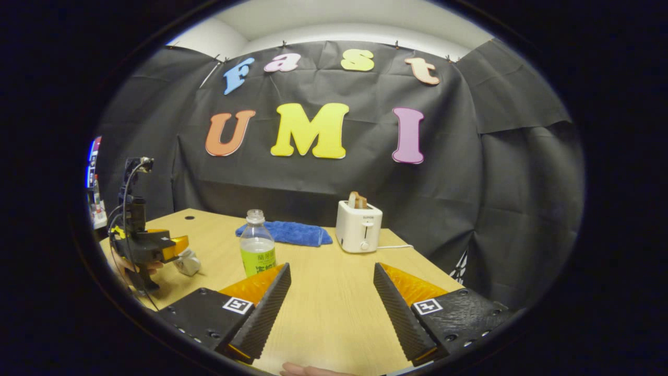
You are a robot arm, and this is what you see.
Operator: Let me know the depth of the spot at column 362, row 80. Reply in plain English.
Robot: The spot at column 362, row 80 has a depth from the camera of 716 mm.
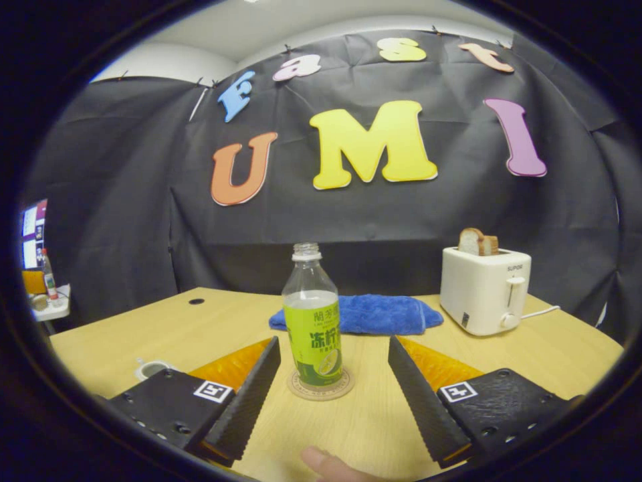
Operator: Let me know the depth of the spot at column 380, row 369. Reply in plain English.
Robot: The spot at column 380, row 369 has a depth from the camera of 254 mm.
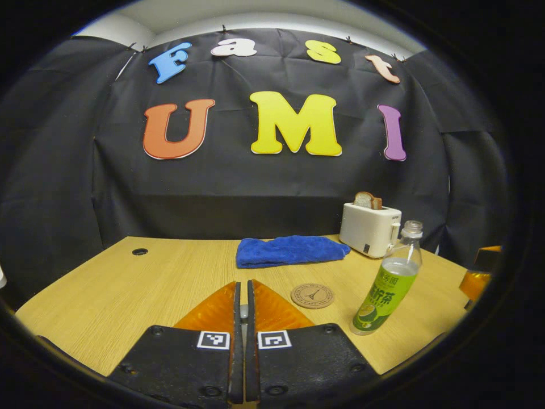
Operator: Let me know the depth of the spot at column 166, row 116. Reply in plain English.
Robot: The spot at column 166, row 116 has a depth from the camera of 575 mm.
